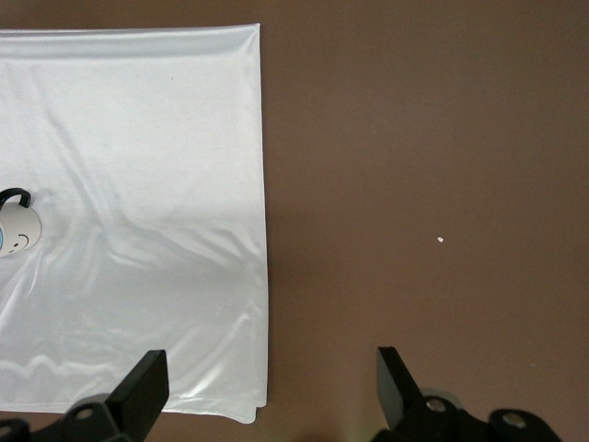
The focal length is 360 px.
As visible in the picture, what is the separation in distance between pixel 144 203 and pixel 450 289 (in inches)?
22.31

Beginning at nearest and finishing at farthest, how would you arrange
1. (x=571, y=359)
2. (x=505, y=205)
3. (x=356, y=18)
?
1. (x=356, y=18)
2. (x=505, y=205)
3. (x=571, y=359)

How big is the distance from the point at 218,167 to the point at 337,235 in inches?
9.33

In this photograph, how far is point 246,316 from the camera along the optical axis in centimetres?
66.1

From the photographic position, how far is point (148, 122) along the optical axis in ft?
1.98

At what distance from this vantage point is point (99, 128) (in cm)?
60.9

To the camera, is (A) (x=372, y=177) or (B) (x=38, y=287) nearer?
(A) (x=372, y=177)

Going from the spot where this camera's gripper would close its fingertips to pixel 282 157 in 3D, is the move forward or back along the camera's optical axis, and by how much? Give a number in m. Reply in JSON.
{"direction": "forward", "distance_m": 0.442}

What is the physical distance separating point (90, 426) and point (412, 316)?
0.62 m

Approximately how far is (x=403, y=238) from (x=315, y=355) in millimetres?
275

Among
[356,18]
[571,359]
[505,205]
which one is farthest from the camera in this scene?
[571,359]

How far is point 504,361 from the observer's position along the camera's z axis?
653 mm

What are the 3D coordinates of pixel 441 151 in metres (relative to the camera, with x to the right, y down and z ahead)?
(0.240, -0.118, 0.591)

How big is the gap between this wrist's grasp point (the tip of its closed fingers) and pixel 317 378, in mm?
570

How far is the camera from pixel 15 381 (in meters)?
0.71

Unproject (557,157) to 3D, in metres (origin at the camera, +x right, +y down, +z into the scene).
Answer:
(0.430, -0.107, 0.583)

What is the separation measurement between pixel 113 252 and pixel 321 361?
1.431ft

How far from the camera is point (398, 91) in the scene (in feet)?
1.89

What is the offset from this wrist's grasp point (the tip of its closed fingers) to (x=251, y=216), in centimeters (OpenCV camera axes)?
(-6.8, -7.0, 46.2)

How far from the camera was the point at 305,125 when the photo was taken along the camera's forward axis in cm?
59.4

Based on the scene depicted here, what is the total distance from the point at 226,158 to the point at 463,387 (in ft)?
1.99

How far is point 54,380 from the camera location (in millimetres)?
701

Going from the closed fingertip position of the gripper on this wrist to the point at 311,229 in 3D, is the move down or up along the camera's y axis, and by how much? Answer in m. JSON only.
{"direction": "up", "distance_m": 0.047}

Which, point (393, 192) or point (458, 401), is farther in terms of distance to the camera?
point (458, 401)

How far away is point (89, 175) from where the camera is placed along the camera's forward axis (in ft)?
2.05

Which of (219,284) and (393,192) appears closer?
(393,192)

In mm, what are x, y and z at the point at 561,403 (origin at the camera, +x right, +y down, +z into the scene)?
(497, 340, 662)
